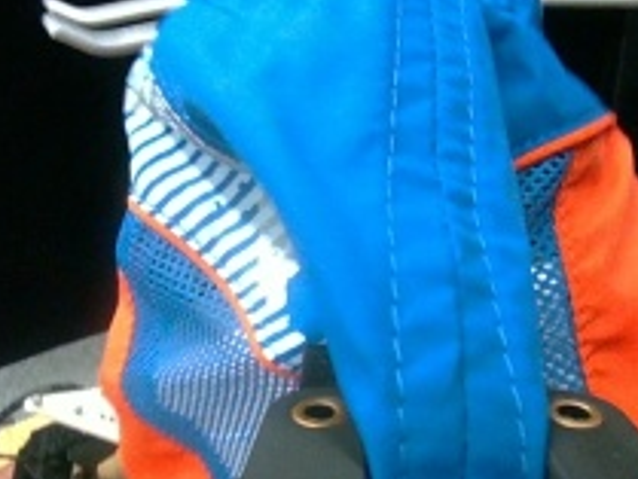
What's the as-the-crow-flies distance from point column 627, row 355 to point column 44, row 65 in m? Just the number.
1.34
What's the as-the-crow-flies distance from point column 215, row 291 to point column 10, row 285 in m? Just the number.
1.49
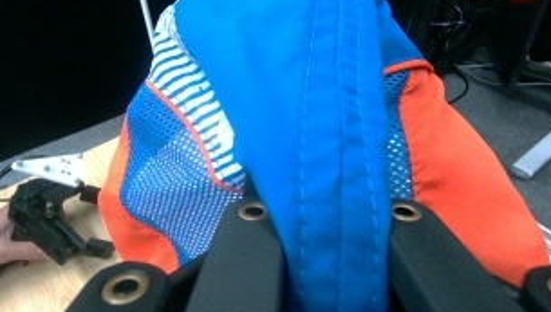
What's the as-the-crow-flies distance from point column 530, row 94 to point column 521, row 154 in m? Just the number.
0.45
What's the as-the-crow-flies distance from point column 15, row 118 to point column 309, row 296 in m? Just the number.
1.62
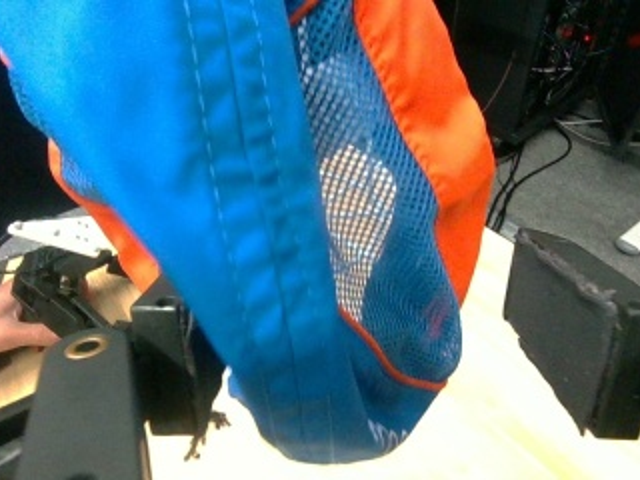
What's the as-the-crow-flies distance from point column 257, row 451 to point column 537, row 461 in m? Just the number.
0.23
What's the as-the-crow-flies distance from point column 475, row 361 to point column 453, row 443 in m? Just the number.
0.08
